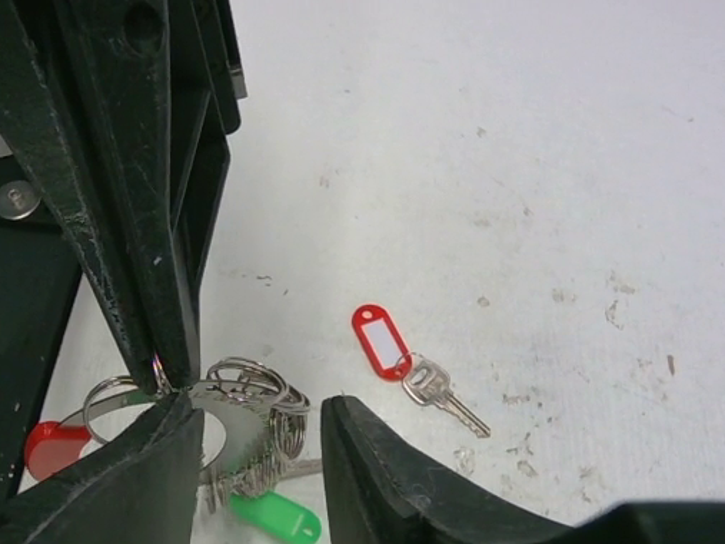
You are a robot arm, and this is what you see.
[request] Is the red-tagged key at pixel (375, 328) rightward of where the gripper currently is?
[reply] Yes
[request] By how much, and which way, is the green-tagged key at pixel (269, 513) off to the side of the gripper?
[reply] That's 2 millimetres to the right.
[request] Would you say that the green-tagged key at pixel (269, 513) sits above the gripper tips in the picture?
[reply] No.
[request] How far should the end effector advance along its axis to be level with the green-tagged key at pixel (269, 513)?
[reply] Approximately 44 millimetres.
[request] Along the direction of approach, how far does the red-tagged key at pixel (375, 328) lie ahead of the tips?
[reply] About 150 millimetres.
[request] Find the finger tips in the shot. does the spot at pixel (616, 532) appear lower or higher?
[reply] The spot at pixel (616, 532) is lower in the shot.
